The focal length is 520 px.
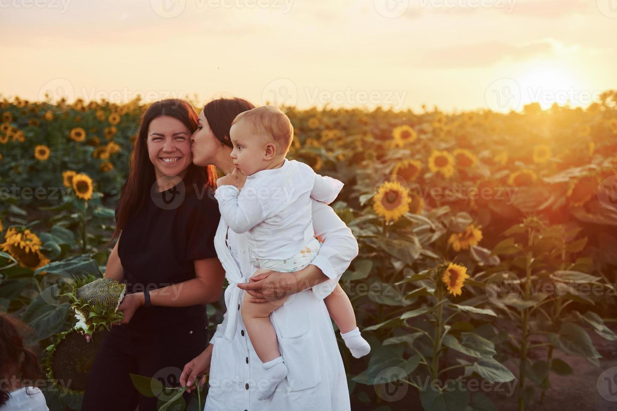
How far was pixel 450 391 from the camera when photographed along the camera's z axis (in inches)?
103

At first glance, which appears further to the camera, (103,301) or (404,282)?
(404,282)

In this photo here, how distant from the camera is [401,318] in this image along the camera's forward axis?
8.70 ft

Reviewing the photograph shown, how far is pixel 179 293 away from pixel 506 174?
4051mm

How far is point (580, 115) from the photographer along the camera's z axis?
9.38 metres

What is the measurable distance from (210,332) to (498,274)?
1.86 metres

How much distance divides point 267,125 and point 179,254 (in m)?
0.76

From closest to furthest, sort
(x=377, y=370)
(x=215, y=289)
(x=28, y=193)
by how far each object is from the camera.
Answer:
(x=215, y=289) < (x=377, y=370) < (x=28, y=193)

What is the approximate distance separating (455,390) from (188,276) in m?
1.45

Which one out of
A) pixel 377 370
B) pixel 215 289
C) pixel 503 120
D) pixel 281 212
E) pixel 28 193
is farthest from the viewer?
pixel 503 120

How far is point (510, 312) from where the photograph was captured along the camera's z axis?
317cm

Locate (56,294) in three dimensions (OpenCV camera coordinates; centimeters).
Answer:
(-123, 43, 254)

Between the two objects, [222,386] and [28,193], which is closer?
[222,386]

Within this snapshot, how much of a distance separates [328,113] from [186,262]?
38.7 ft

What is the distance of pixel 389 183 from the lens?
3252 mm

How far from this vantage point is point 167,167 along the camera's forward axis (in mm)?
2184

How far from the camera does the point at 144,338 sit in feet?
7.22

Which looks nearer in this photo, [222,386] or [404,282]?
[222,386]

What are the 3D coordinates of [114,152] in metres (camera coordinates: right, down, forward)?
(-2.84, -0.78, 7.65)

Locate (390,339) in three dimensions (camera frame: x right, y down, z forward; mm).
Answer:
(436, 715, 2771)

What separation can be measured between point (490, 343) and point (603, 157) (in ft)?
13.7

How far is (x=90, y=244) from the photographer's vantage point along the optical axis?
3674 mm

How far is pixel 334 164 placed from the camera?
6969mm
